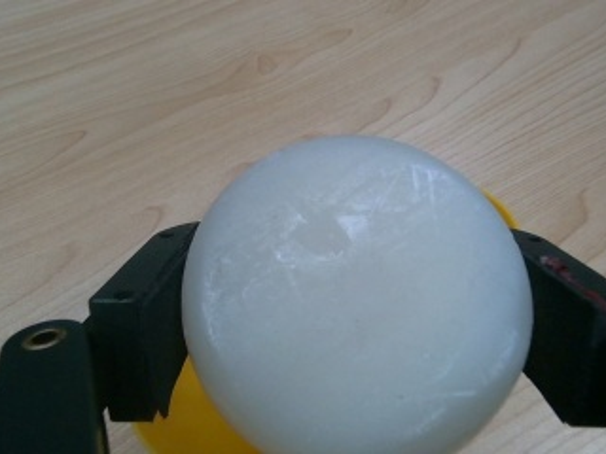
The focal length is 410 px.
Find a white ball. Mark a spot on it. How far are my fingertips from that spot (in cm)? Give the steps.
Where the fingertips would meet: pixel (338, 254), depth ≈ 11.4 cm
White ball: pixel (356, 297), depth ≈ 7.0 cm
Forward = object depth − fingertip depth = 7.0 − 11.4 = -4.4 cm
Right of the fingertips ≈ 0.0 cm
Down from the fingertips ≈ 0.5 cm
Total distance = √(forward² + right² + down²) = √((-4.4)² + 0.0² + 0.5²) = 4.4 cm
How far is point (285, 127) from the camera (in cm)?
21.7
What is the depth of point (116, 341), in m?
0.07
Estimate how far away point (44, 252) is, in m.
0.18
